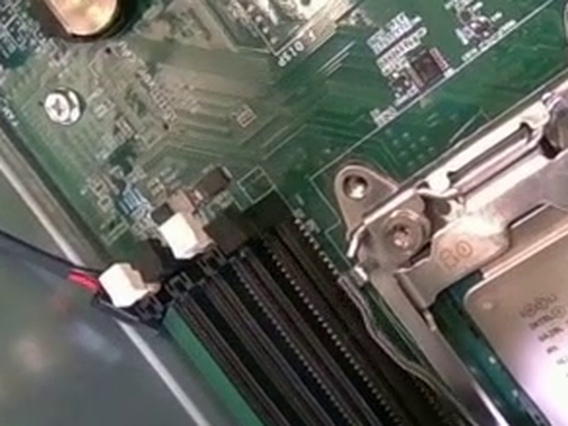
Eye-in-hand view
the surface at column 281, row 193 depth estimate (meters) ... 0.166
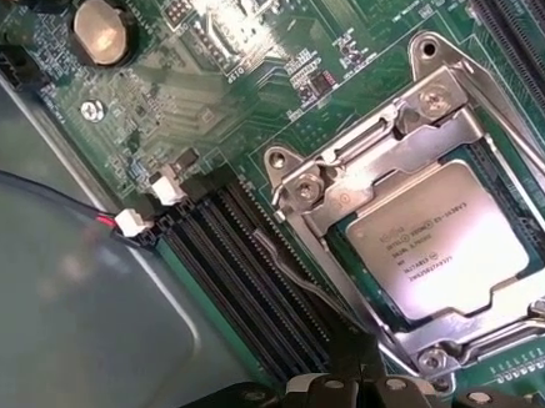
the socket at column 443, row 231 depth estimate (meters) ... 0.139
